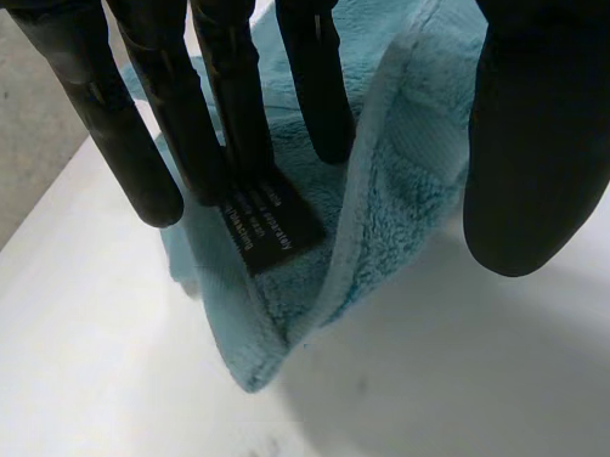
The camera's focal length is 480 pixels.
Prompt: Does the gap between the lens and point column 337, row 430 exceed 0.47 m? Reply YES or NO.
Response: NO.

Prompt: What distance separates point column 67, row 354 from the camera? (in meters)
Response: Around 0.340 m.

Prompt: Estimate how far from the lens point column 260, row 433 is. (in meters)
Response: Around 0.235 m.

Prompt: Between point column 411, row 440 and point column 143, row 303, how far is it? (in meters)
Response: Around 0.204 m.

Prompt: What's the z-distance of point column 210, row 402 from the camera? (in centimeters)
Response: Around 25.8 cm.

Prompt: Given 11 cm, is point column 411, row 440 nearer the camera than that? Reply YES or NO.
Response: NO.

